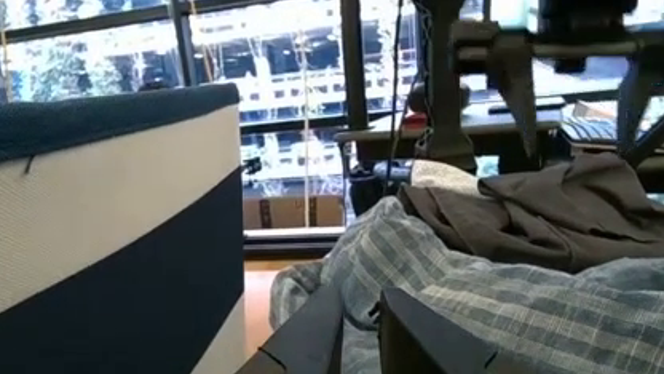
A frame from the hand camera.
Input: Which is farther from the spot the photo was taken from, pixel (114, 272) or pixel (321, 370)?
A. pixel (114, 272) B. pixel (321, 370)
Output: A
Input: farther from camera: pixel (201, 135) or pixel (51, 123)?
A. pixel (201, 135) B. pixel (51, 123)
Output: A
Input: Does the gap between the lens and pixel (468, 24) exceed 80 centimetres?
A. Yes B. No
Output: B
Input: Let me know the depth of pixel (88, 112).
A. 62.6 centimetres B. 34.7 centimetres C. 19.2 centimetres D. 10.6 centimetres
Output: D
Input: How far does pixel (114, 272) sit from pixel (88, 112)?
A. 11.3 centimetres B. 4.2 centimetres C. 2.6 centimetres D. 6.9 centimetres
Output: B
Input: How far away from the viewer does pixel (529, 139) sit?
A. 83.7 centimetres B. 39.7 centimetres C. 57.7 centimetres
Output: B
